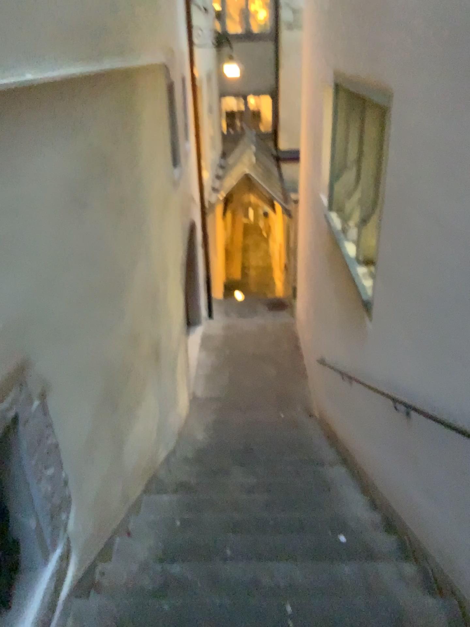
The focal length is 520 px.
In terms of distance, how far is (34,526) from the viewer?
199 centimetres

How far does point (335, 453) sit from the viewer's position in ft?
15.4

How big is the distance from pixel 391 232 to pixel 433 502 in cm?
145

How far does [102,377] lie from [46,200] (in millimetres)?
1058

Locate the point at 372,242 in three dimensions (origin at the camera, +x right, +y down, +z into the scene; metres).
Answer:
(1.08, -0.50, 4.10)

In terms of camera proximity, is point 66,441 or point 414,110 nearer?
point 66,441

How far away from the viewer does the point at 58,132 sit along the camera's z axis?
2.15 metres

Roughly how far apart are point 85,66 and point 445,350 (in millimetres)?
2112

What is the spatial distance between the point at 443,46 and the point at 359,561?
240cm

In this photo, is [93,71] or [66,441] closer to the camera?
[66,441]

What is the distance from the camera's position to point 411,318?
8.62ft

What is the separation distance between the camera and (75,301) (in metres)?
2.32

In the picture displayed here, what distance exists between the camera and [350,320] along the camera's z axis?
4184mm

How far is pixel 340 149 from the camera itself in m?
4.51

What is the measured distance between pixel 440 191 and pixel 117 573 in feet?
7.54

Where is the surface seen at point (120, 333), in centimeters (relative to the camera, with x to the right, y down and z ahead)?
(-67, 16, 309)

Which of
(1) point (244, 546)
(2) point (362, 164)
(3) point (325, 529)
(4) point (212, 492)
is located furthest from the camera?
(2) point (362, 164)

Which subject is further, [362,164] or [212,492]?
[362,164]

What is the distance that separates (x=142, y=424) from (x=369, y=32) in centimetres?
303

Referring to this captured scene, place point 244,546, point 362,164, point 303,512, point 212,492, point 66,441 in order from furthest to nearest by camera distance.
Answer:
point 362,164 > point 212,492 > point 303,512 > point 244,546 > point 66,441

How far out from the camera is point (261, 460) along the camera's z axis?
14.8 ft

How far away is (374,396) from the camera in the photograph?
3.45 metres

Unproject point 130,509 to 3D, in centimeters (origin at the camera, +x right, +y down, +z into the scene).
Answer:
(-68, 132, 340)
